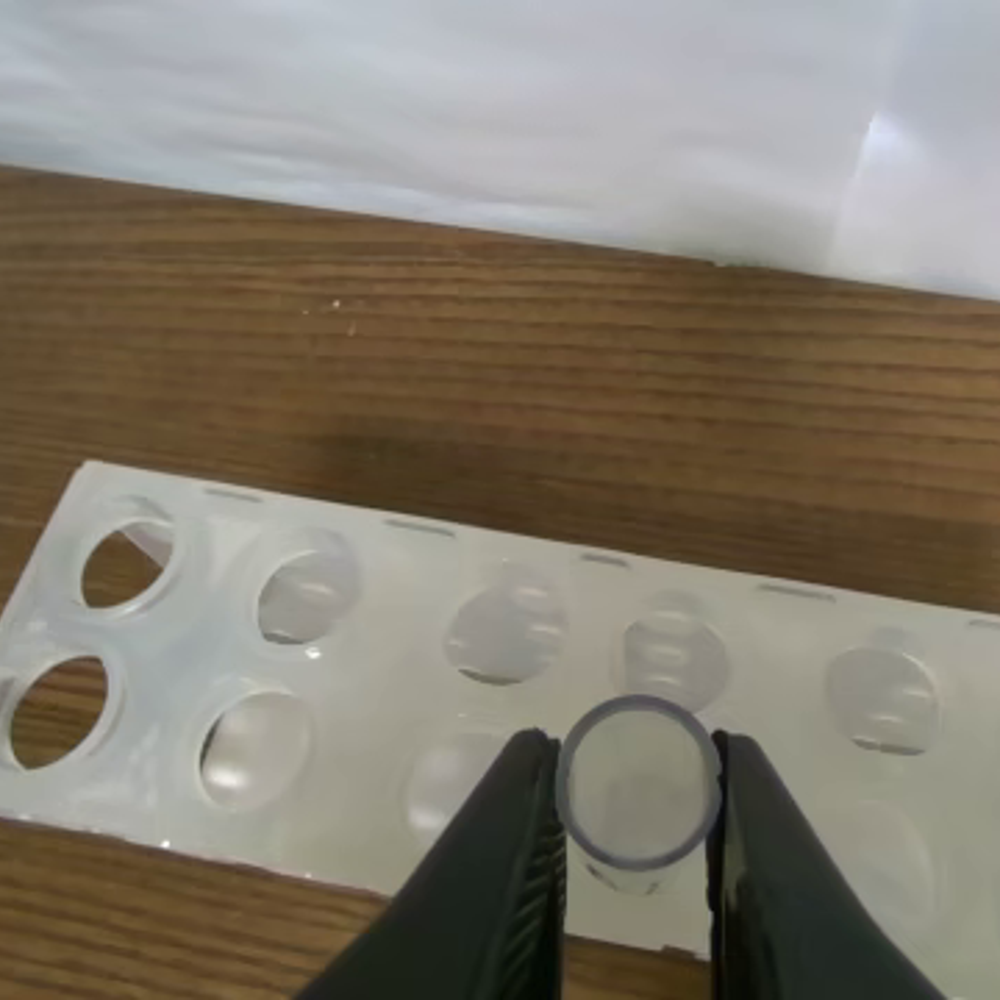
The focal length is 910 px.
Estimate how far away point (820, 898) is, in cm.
7.0
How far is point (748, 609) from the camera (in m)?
0.138
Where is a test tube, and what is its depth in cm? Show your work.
Position in the image: (640, 793)
Opposite edges: (573, 730), (697, 846)
Size in the image = √((697 - 573)² + (846 - 730)²) = 170 px
Actual size ≈ 1.6 cm
Distance from the camera = focal length · actual size / size in the image = 910 · 1.6 / 170 = 8.6 cm
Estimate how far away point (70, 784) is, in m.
0.128
